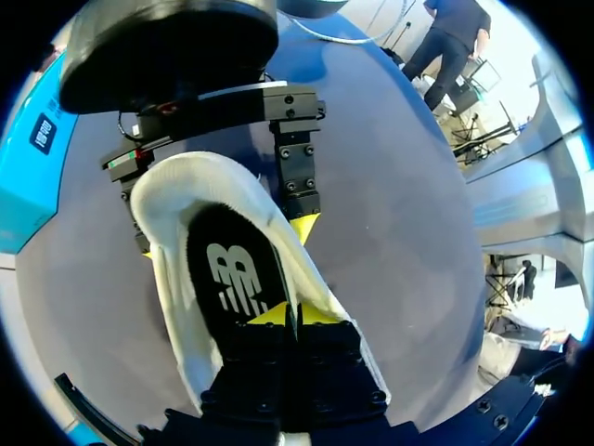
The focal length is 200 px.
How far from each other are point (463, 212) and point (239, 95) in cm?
34.1

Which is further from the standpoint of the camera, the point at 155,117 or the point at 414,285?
the point at 414,285

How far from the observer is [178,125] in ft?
0.24

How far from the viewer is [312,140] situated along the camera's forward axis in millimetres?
192

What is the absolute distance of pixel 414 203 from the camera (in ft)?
0.68

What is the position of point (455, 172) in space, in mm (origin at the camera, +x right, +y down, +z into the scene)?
(273, -94, 242)

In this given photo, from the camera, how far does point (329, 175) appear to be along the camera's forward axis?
0.622ft

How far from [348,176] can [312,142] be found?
52 millimetres

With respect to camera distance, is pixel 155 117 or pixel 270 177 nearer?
pixel 155 117

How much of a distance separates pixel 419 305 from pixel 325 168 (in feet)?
0.64

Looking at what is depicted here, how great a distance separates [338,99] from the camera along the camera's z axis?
21.2 cm

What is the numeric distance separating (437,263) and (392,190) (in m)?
0.12

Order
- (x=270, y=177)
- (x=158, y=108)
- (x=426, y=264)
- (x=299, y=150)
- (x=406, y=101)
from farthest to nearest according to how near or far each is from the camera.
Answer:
(x=406, y=101) → (x=426, y=264) → (x=270, y=177) → (x=299, y=150) → (x=158, y=108)

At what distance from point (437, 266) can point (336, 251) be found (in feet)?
0.49

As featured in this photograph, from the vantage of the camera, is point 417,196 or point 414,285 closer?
point 414,285

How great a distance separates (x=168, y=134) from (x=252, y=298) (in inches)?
4.31

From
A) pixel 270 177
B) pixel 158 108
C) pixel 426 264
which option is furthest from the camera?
pixel 426 264

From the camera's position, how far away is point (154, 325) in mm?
133

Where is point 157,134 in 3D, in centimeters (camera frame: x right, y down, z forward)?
(-7.2, -4.9, 7.5)

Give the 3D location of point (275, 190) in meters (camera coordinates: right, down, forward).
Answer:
(-0.018, -0.034, 0.176)

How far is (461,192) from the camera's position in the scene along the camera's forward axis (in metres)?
0.24

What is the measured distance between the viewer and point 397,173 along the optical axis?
0.686ft

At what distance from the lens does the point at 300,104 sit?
0.269ft
